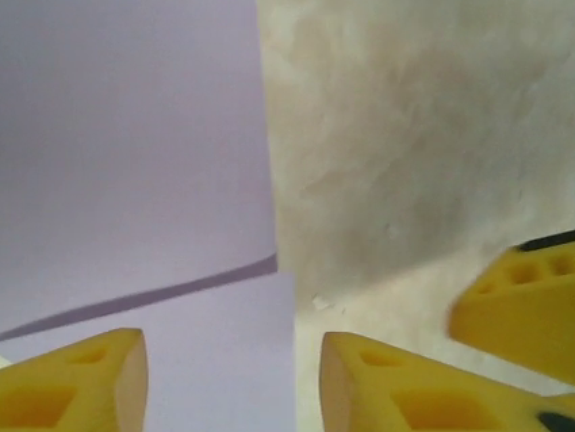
The side offset from the fingertips to the thin lilac paper sheet at (x=107, y=91) works out to 4 centimeters left.
To point straight at the thin lilac paper sheet at (x=107, y=91), the robot's hand shifts in its camera picture up.
The thin lilac paper sheet at (x=107, y=91) appears at a camera distance of 15 centimeters.
